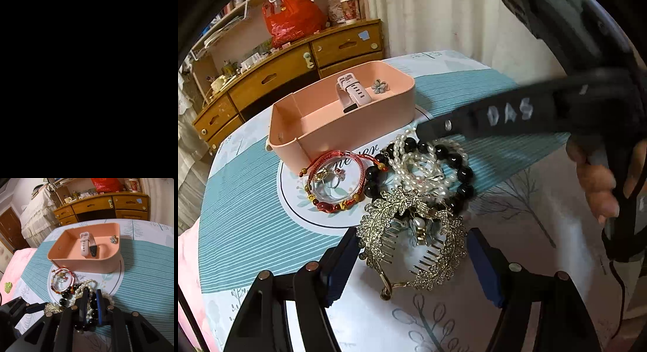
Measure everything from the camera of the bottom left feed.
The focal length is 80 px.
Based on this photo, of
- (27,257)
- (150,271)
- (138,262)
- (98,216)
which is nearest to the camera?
(150,271)

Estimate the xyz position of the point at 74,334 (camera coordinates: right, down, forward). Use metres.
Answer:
(-0.025, 0.127, 0.109)

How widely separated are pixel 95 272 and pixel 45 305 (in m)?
0.123

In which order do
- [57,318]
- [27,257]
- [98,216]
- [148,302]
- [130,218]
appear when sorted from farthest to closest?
[98,216] > [27,257] > [130,218] > [148,302] > [57,318]

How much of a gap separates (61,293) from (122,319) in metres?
0.141

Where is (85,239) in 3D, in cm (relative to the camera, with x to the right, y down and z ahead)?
(-0.3, -5.1, 15.9)

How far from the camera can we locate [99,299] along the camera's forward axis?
0.090 meters

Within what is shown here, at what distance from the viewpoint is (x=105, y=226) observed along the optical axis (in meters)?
0.199

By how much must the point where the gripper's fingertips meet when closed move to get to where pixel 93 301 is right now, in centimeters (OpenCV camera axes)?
(0.1, 1.2, -0.8)

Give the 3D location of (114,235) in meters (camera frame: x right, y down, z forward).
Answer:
(0.070, -0.077, 0.193)

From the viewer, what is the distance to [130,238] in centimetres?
19.7

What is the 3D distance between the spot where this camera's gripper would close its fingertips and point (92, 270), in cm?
5.2

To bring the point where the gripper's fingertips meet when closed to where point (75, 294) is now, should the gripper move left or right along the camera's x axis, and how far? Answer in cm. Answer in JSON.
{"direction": "left", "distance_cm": 3.0}

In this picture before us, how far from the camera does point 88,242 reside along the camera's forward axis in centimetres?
15.7

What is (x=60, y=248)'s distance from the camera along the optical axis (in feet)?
0.784

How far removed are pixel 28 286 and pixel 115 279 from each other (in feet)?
0.952

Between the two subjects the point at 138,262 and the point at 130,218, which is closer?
the point at 138,262

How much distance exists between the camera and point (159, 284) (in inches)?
4.15

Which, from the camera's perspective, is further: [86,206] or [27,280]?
[86,206]

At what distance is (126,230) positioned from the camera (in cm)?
22.1

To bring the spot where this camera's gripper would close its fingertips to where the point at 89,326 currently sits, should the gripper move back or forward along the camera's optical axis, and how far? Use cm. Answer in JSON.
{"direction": "back", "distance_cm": 2.5}

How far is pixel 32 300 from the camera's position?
0.192 metres

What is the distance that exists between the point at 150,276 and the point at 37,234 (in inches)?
70.29

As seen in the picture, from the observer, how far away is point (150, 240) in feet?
0.547

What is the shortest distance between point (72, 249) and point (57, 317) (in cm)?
21.1

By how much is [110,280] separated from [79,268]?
0.068 metres
